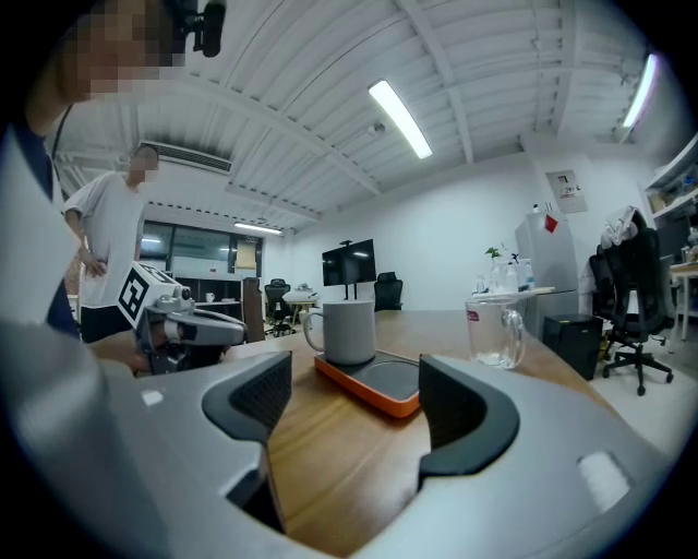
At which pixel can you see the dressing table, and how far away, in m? I don't see a dressing table.
Do you have the orange tray in sight? Yes.
Next: the spot at (384, 381) or the spot at (497, 260), which is closer to the camera? The spot at (384, 381).
What's the distance from my viewpoint to the grey mug? Give it in m. Approximately 0.22 metres.
